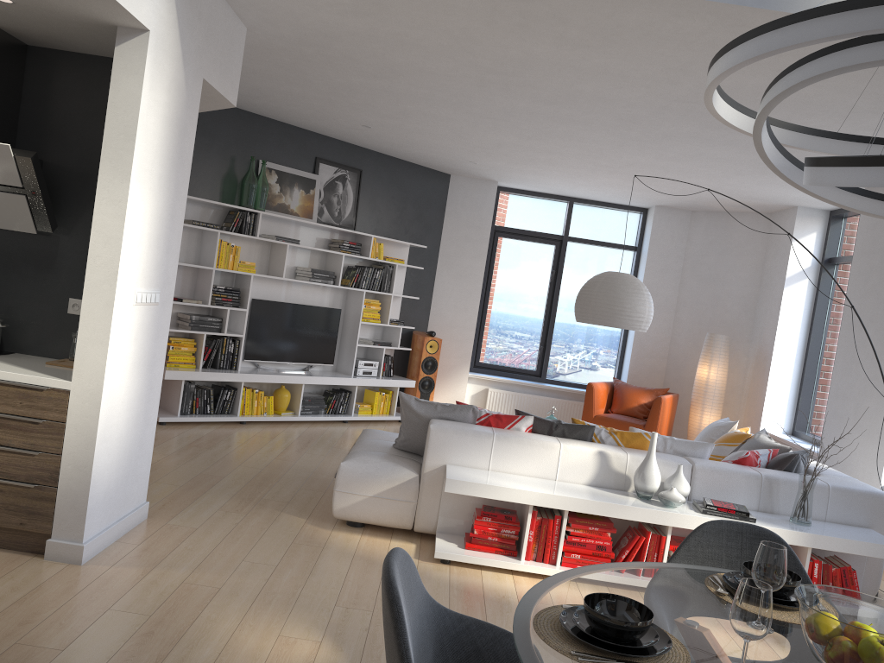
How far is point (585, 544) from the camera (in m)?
4.470
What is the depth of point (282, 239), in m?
7.652
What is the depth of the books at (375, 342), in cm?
871.8
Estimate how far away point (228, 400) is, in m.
7.351
